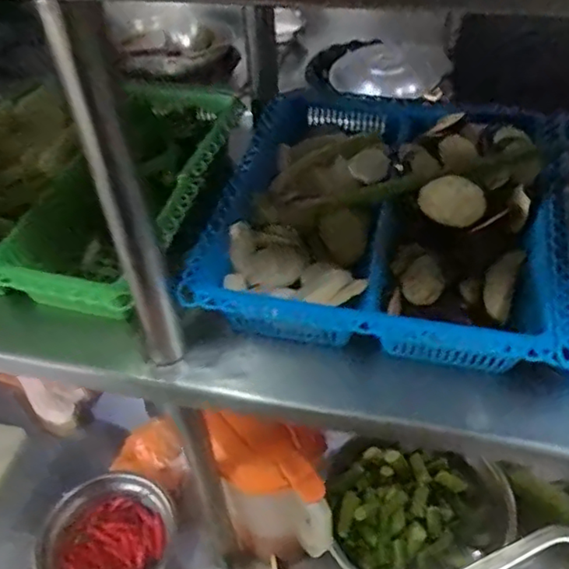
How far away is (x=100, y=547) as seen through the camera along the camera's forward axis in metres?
0.678

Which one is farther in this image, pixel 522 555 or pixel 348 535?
pixel 348 535

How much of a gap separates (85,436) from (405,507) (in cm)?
42.5

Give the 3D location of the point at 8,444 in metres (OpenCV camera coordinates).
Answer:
(-0.360, 0.210, 0.780)

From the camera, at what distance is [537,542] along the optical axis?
0.401m

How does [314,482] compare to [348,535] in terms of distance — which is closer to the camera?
[314,482]

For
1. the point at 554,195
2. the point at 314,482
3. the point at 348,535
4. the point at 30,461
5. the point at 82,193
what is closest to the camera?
the point at 554,195

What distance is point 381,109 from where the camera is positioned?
1.675 ft

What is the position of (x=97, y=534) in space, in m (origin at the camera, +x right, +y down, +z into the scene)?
(-0.217, 0.291, 0.689)

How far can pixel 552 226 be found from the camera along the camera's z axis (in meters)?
0.382

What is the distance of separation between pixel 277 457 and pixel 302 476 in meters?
0.027

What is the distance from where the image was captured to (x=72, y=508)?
69.7cm

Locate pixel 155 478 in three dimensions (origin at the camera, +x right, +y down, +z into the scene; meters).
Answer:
(-0.157, 0.235, 0.721)

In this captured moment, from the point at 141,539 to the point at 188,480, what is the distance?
0.083 metres

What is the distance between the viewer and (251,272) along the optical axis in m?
0.405

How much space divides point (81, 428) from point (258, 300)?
0.557 meters

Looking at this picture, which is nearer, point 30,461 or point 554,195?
point 554,195

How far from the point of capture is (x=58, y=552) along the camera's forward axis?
677mm

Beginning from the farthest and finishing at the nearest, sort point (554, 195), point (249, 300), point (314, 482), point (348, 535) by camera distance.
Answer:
point (348, 535) > point (314, 482) > point (554, 195) > point (249, 300)

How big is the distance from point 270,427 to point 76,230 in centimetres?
22.6

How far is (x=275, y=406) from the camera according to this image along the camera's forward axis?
1.210 feet

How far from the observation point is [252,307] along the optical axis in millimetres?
355

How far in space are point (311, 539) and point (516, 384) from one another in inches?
13.02
